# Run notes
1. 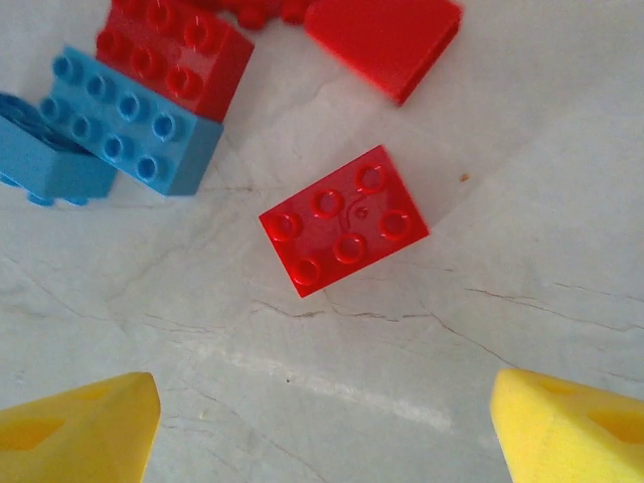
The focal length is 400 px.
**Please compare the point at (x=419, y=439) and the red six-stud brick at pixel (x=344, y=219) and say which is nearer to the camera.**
red six-stud brick at pixel (x=344, y=219)

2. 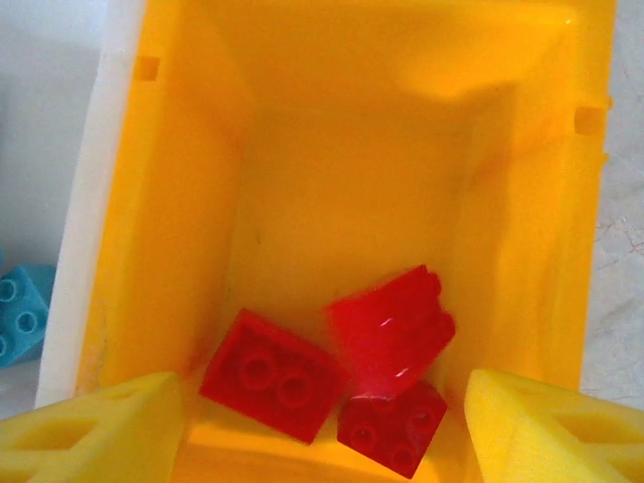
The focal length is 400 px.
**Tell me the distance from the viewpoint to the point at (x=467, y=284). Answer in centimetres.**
15.4

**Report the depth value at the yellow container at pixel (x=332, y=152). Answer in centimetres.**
17.4

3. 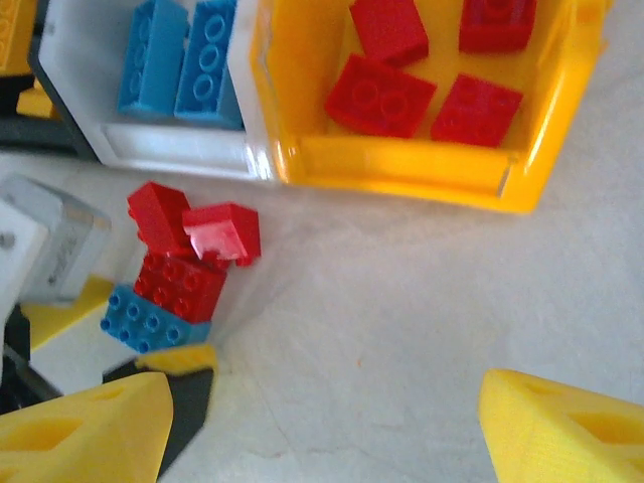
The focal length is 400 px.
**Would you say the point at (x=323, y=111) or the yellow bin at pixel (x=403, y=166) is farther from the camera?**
point at (x=323, y=111)

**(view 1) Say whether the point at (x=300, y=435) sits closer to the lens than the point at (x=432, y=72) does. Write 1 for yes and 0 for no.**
0

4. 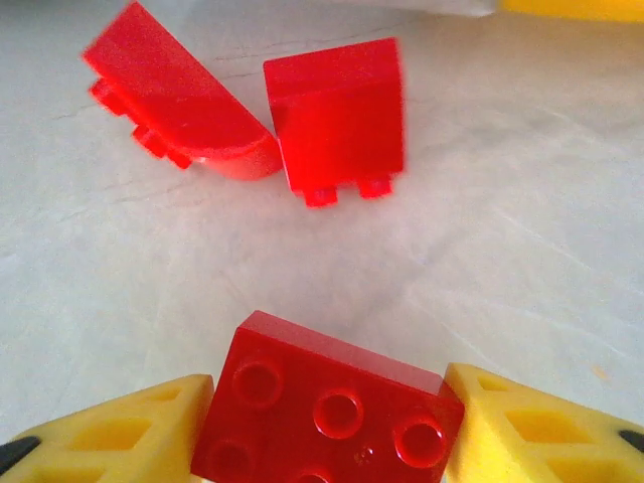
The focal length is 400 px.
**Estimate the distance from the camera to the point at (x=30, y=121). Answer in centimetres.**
12.7

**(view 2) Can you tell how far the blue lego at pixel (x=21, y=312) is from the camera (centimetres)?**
16.2

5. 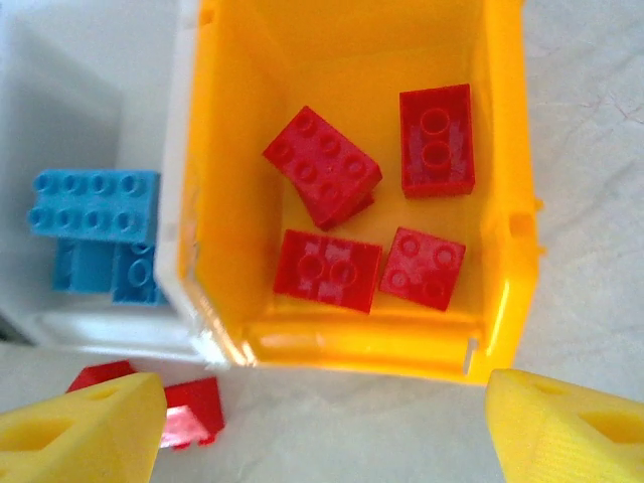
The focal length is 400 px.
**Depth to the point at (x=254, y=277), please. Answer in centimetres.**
18.6

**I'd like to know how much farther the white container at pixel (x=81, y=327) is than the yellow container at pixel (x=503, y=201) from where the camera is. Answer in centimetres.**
7.8

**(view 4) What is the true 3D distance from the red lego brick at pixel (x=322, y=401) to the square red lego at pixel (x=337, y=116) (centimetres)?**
6.2

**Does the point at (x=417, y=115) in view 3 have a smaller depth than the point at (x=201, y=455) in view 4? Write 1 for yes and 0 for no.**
0

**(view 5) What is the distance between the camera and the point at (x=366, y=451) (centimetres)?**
19.5

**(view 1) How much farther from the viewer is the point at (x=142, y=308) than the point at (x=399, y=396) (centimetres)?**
2.7

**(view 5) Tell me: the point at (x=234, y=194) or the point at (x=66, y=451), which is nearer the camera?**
point at (x=66, y=451)

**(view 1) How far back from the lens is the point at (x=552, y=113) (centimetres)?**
12.4

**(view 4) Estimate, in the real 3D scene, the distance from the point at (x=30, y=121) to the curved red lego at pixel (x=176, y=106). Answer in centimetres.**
7.0

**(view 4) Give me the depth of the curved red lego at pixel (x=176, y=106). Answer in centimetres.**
9.2

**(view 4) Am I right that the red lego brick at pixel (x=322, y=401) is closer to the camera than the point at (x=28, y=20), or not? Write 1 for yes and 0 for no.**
1

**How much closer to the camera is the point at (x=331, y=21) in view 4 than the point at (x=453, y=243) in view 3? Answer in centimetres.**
8.3

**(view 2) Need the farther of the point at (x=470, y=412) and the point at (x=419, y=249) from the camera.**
point at (x=419, y=249)

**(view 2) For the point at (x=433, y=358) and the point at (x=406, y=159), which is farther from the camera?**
point at (x=406, y=159)

